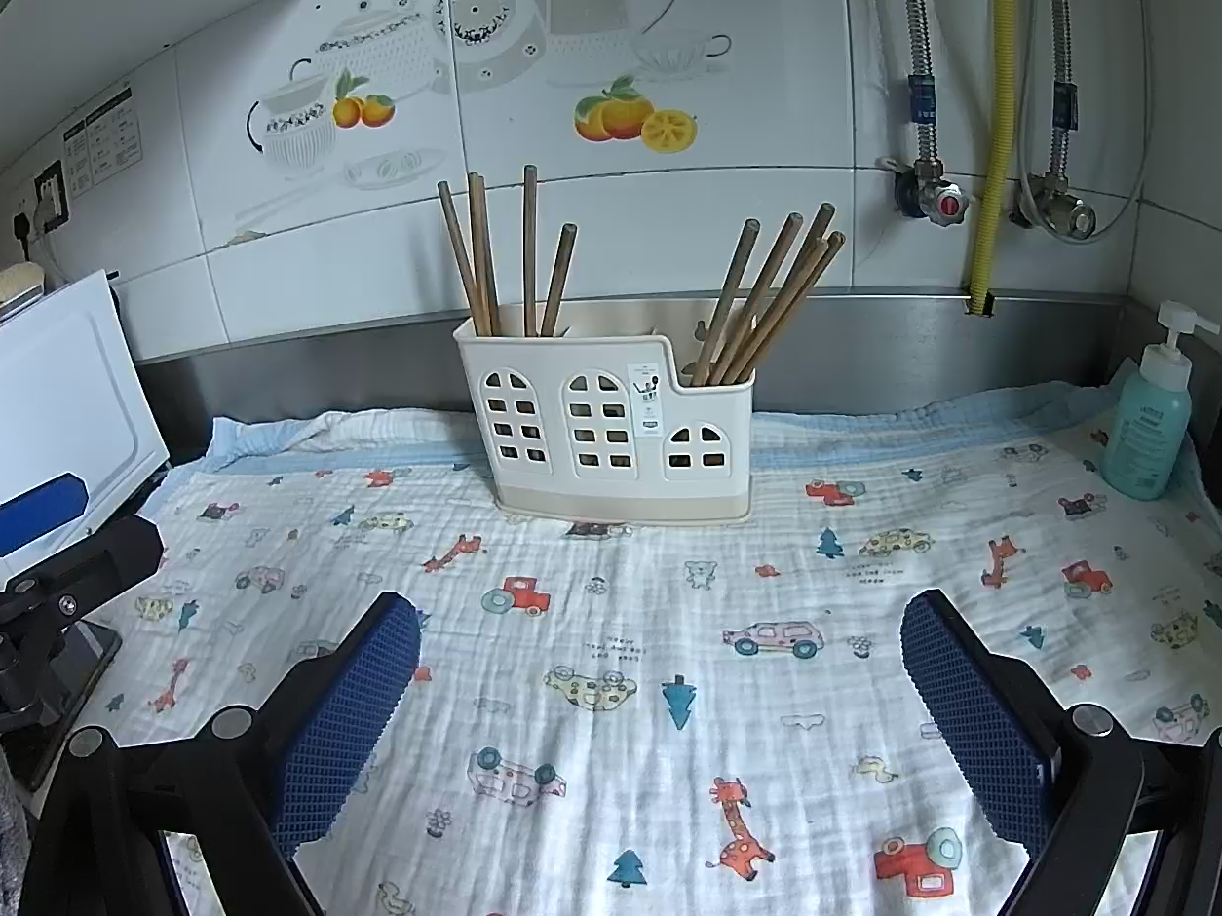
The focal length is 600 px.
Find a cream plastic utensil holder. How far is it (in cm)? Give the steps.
Position in the image: (590, 423)
Endpoints: (476, 411), (751, 411)
Size in the image = 751 - 476 = 275 px
Physical size ≈ 18.7 cm
Distance from the camera = focal length * physical size / size in the image = 600 * 18.7 / 275 = 40.8 cm
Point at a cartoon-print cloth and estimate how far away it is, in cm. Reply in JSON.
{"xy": [660, 783], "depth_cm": 24.6}
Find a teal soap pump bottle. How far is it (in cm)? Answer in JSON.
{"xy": [1153, 405], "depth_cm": 34.9}
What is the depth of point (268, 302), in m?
0.525
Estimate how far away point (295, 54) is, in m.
0.399
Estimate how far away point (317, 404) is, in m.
0.554
